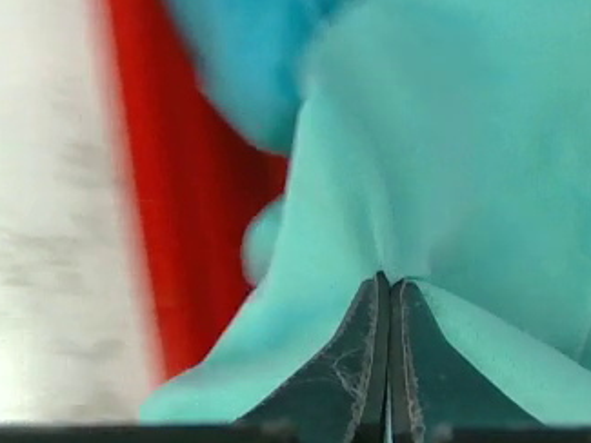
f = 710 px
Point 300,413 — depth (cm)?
8.4 centimeters
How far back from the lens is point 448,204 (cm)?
23.0 centimeters
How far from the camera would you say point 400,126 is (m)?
0.226 meters
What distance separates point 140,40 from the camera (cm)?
23.6 centimeters
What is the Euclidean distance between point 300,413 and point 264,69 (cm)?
18.4 centimeters
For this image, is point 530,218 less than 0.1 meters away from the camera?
Nope
